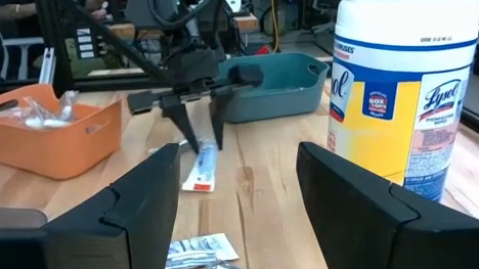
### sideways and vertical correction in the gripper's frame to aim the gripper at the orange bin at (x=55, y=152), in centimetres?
21.0 left; 14.2 down

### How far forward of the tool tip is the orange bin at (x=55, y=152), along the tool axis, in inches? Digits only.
10.6

